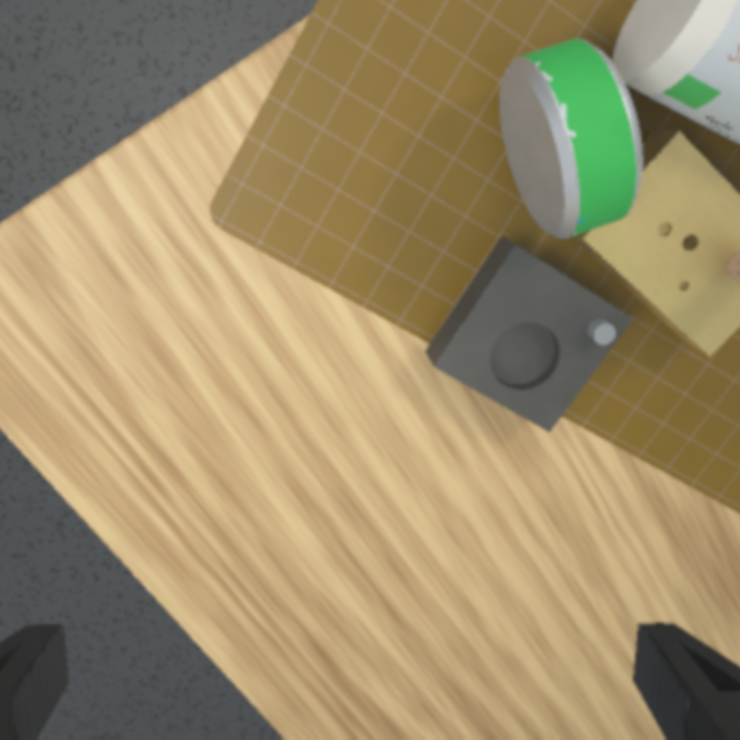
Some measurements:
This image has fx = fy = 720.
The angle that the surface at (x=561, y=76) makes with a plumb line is 42°.
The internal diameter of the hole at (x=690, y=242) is 0.9 cm.
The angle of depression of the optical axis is 68°.
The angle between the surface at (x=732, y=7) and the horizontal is 7°.
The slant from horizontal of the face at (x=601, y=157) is 5°.
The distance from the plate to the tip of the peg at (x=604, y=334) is 0.8 cm.
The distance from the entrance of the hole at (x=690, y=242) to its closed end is 1.3 cm.
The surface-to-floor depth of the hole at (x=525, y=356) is 0.8 cm.
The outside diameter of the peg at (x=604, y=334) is 1.2 cm.
